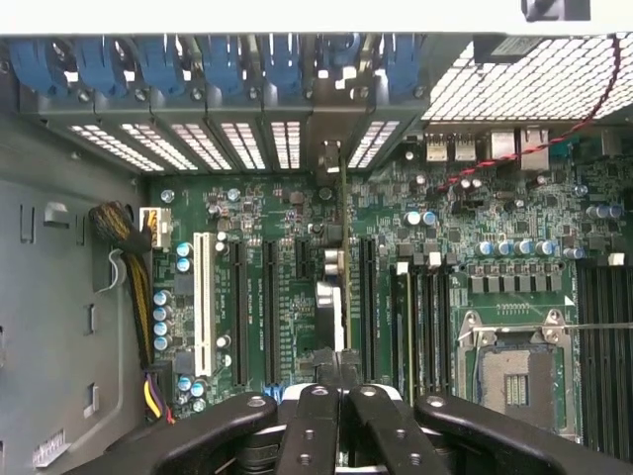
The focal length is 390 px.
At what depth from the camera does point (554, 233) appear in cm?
25.6

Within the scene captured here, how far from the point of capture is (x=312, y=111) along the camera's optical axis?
0.475 feet

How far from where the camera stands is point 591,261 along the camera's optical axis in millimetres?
245

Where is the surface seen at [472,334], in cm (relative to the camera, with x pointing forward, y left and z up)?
(25.0, -10.1, -6.0)

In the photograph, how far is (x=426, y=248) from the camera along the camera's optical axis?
0.249 meters

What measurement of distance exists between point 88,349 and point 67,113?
0.110m

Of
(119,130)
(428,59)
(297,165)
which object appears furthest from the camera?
(297,165)

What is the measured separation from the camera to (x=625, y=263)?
240 mm

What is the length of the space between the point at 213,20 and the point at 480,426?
12.1cm

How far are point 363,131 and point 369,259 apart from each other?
3.91 inches

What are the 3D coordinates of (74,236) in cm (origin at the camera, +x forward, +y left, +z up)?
(17.5, 10.9, 0.3)

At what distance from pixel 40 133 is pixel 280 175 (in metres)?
0.131

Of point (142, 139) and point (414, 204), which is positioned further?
point (414, 204)

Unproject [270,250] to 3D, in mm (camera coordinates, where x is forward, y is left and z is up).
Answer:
(243, 28, -5)

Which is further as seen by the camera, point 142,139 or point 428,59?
point 142,139

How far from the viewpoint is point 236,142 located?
18.3 cm

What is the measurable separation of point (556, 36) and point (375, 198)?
15.2cm

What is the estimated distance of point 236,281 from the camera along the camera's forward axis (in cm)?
24.5

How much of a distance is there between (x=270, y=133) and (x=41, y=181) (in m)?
0.093

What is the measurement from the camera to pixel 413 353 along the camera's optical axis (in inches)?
9.74

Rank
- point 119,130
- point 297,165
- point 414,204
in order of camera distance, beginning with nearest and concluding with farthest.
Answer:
point 119,130 < point 297,165 < point 414,204

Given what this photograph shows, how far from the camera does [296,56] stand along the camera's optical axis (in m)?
0.123

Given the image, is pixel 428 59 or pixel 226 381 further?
pixel 226 381
